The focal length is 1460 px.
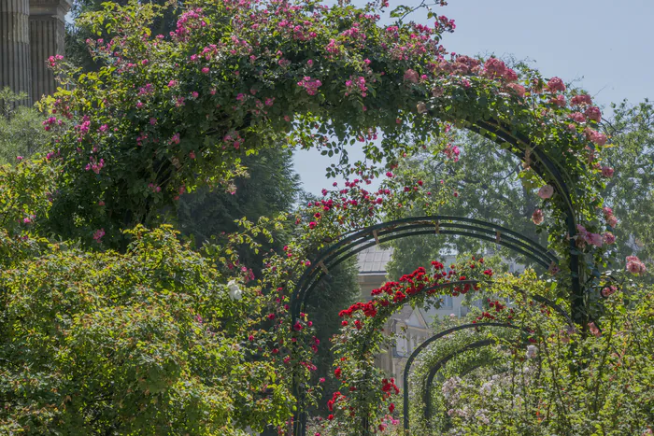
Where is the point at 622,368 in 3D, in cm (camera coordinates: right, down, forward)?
(151, 77, 742)

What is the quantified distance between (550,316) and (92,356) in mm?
3865

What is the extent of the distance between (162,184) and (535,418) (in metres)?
4.36

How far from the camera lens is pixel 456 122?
1030 centimetres

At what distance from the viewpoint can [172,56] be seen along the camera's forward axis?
34.8ft

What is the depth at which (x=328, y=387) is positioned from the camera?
123 feet

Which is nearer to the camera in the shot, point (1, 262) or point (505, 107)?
point (1, 262)

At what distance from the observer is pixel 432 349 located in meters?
26.1

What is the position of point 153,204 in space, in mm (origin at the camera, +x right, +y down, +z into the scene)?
(-1282, -97, 10766)

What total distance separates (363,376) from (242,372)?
352 inches

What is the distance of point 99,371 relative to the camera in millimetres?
6332

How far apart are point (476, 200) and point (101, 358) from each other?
42415 mm

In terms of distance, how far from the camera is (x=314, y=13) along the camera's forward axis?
34.4 ft

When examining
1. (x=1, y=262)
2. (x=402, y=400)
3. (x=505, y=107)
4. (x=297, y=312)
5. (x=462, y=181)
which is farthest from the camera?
(x=462, y=181)

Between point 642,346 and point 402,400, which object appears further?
point 402,400

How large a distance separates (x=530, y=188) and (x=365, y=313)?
6816mm

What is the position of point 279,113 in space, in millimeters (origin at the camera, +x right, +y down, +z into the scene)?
(-330, -731, 10172)

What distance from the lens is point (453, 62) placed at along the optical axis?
10.3 meters

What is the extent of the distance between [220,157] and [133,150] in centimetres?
77

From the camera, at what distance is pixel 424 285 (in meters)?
17.2

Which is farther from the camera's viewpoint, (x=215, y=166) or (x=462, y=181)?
(x=462, y=181)

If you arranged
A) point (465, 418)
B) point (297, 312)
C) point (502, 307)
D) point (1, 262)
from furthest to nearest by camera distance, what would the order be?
point (502, 307)
point (297, 312)
point (465, 418)
point (1, 262)

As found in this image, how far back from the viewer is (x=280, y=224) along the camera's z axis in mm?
14250
